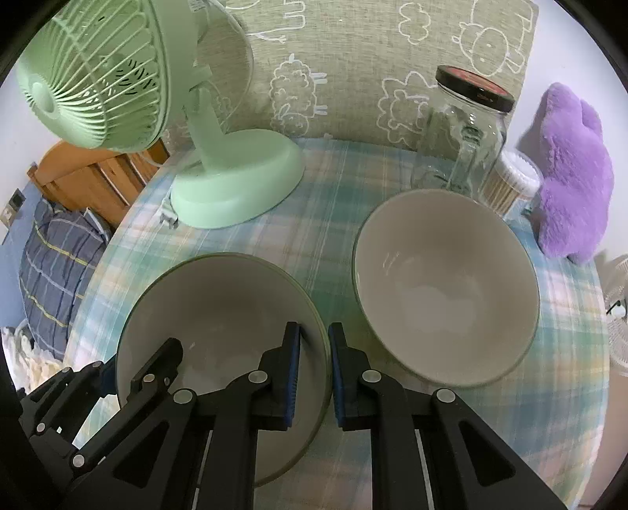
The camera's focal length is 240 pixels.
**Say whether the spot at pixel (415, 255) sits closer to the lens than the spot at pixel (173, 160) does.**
yes

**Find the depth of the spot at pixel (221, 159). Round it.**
approx. 24 centimeters

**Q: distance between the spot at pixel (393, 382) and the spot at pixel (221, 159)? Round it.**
approx. 27 centimeters

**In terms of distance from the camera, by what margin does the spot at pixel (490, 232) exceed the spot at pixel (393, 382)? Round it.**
approx. 6 centimeters

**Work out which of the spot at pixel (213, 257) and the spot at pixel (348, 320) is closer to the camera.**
the spot at pixel (213, 257)

